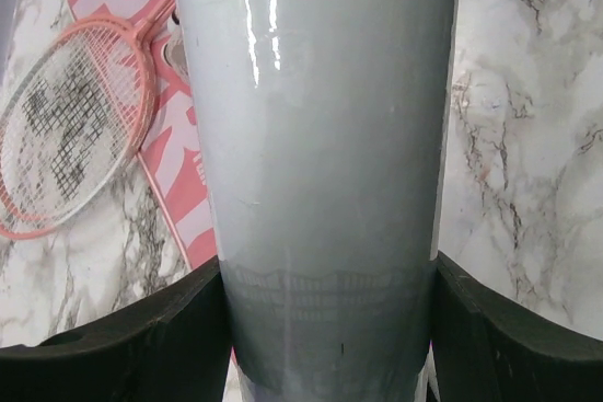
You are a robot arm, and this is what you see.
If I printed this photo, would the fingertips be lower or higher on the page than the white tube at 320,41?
Lower
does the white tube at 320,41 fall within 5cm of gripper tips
Nope
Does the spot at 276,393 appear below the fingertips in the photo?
Yep
